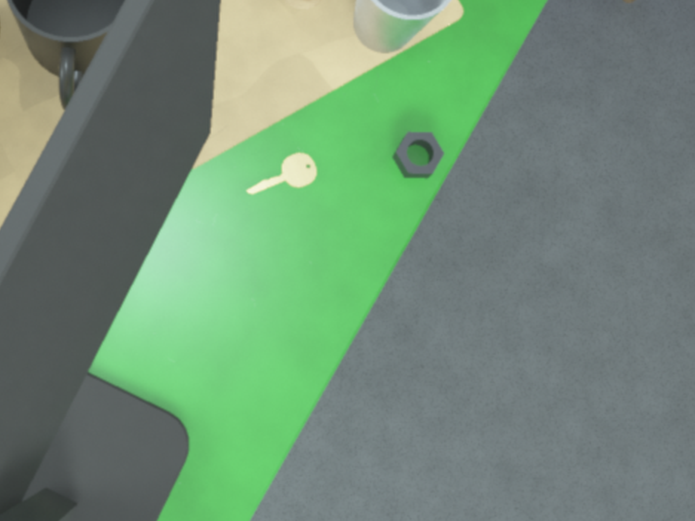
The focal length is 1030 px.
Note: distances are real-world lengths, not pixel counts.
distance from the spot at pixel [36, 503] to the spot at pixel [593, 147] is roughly 1.388 metres
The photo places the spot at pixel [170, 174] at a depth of 0.563 metres.
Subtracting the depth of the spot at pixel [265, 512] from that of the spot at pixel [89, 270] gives -1.203 metres.
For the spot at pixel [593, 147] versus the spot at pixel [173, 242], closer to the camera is the spot at pixel [173, 242].
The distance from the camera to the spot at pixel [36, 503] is 0.626 metres.
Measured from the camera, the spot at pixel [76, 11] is 0.762 metres away.
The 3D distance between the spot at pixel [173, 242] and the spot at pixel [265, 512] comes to 0.987 metres.
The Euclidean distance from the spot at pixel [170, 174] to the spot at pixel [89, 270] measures 0.126 metres.
